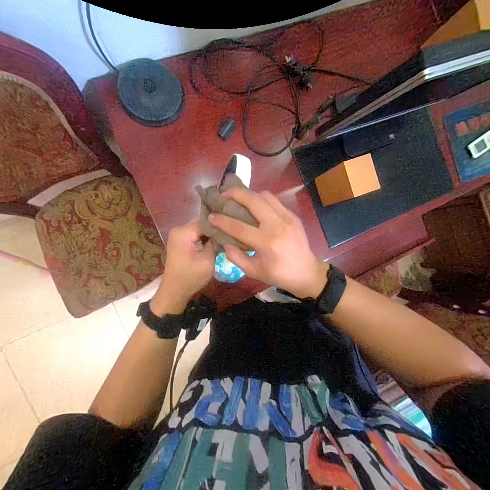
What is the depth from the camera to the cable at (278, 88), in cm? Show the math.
Opposite edges: (218, 102), (314, 21)
Actual size parallel to the image plane ≈ 35.2 cm
Size in the image = √((314 - 218)² + (102 - 21)²) = 126 px
Focal length ≈ 220 px
Distance from the camera = focal length · actual size / size in the image = 220 · 35.2 / 126 = 61.5 cm
